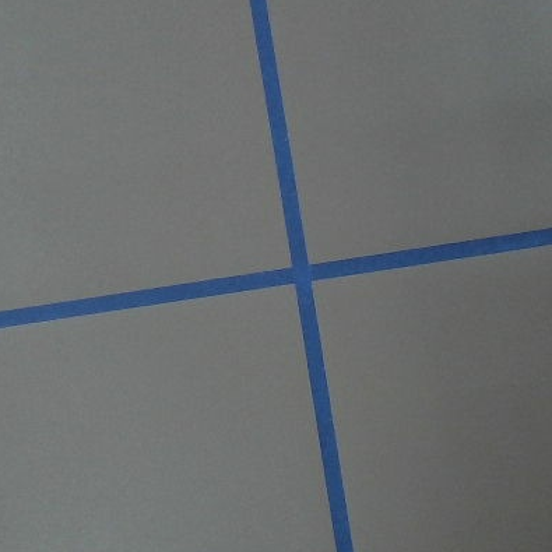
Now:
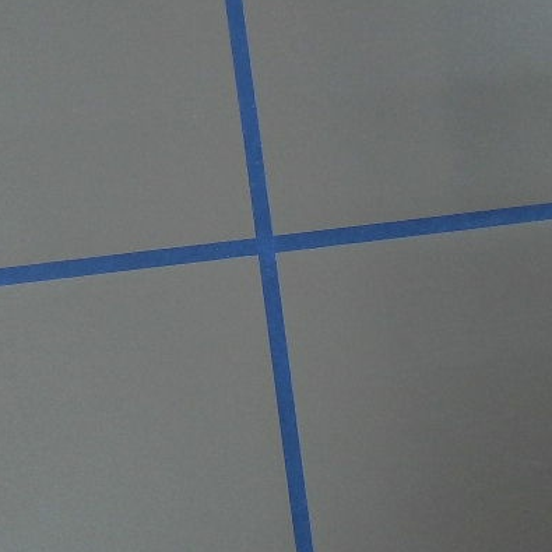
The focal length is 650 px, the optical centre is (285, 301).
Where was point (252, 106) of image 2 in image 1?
[285, 139]
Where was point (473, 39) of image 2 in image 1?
[504, 62]
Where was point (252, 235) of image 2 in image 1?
[288, 265]
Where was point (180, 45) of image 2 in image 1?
[215, 83]
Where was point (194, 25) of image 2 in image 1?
[228, 63]
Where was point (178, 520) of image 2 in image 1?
[223, 542]
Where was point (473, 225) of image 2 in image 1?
[508, 248]
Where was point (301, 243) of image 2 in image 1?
[336, 271]
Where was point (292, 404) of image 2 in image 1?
[332, 429]
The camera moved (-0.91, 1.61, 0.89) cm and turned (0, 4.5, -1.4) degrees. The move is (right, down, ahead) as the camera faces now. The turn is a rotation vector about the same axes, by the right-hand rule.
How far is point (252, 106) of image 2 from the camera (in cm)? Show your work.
In image 1: (285, 139)
Lens distortion: small
Without the rotation = (285, 139) rotated by (0, -4.5, 1.4) degrees = (238, 138)
Shift in y = 138 - 106 = 32 px
Pixels from centre = 138 - 301 = -163 px
Depth = (focal length · move down - pixels from centre · move ahead) / shift = (650 · 1.61 - (-163) · 0.89) / 32 = (1046.5 - (-145.07)) / 32 = 1191.57 / 32 = 37.2 cm
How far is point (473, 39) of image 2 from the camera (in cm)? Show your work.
In image 1: (504, 62)
Lens distortion: small
Without the rotation = (504, 62) rotated by (0, -4.5, 1.4) degrees = (454, 72)
Shift in y = 72 - 39 = 33 px
Pixels from centre = 72 - 301 = -229 px
Depth = (focal length · move down - pixels from centre · move ahead) / shift = (650 · 1.61 - (-229) · 0.89) / 33 = (1046.5 - (-203.81)) / 33 = 1250.31 / 33 = 37.9 cm
